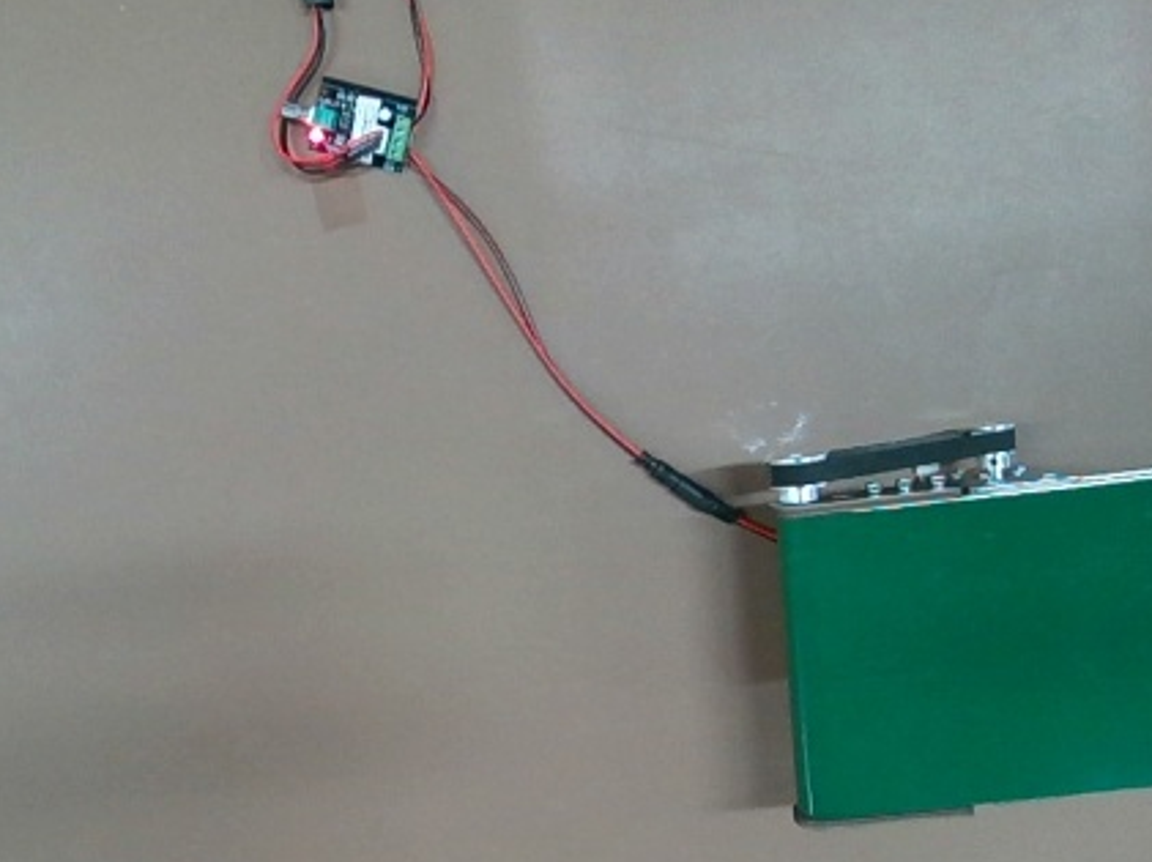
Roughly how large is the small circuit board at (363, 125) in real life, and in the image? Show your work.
Physical size ≈ 4.9 cm
Edges: (314, 112), (409, 138)
Apparent size = √((409 - 314)² + (138 - 112)²) = 98 px
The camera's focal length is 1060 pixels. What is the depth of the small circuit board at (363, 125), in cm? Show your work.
Distance from the camera = focal length × physical size / apparent size = 1060 × 4.9 / 98 = 53.0 cm
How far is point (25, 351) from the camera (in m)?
0.559
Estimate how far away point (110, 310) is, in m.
0.553
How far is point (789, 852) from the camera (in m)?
0.585
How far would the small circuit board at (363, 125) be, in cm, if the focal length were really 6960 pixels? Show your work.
Distance from the camera = focal length × physical size / apparent size = 6960 × 4.9 / 98 = 348.0 cm
